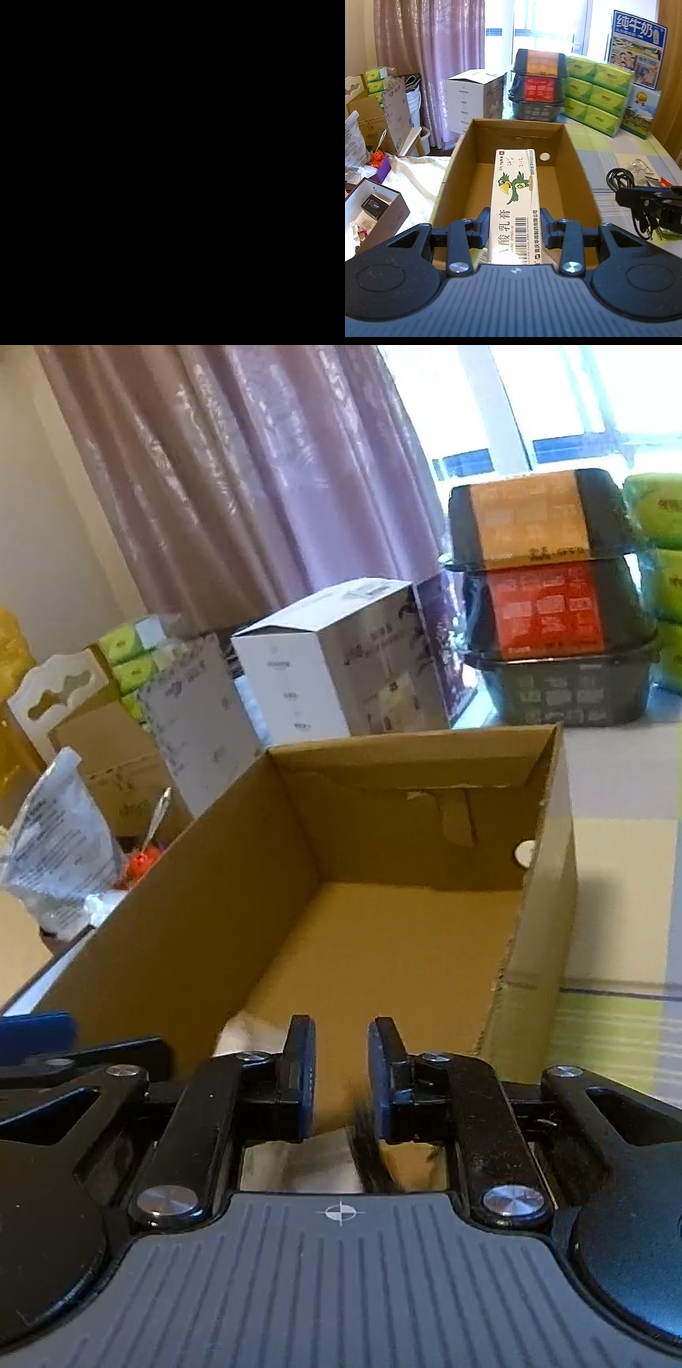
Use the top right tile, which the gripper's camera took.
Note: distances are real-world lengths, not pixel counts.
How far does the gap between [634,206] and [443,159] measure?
91.5cm

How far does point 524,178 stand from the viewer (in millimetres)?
164

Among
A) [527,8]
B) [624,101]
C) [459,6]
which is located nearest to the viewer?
[624,101]

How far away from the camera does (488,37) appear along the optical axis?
1.41 metres

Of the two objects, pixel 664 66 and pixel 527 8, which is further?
pixel 527 8

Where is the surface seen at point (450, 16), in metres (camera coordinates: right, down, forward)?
(-0.490, -1.170, 1.091)

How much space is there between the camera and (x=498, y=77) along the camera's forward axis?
0.53m

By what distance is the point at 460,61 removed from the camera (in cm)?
135.8

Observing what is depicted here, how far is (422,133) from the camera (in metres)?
1.56

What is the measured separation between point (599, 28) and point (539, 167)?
1.45 meters

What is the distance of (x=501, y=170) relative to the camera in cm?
17.0

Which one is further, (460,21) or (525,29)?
(525,29)

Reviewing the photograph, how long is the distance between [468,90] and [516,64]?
20.6 centimetres

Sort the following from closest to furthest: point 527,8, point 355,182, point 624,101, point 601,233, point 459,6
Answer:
point 601,233 < point 624,101 < point 355,182 < point 459,6 < point 527,8

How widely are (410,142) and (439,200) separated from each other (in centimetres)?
112.6

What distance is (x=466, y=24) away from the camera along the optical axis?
113.7 cm

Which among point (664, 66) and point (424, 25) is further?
point (424, 25)

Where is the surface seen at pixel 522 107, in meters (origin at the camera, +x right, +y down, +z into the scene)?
(0.033, -0.214, 0.652)

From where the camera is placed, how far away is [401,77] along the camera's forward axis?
1.03m

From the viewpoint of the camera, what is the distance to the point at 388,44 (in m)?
1.18

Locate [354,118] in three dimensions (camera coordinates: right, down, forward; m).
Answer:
(-0.796, -0.246, 0.696)

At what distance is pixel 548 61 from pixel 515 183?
541 mm

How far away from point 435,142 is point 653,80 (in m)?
1.75
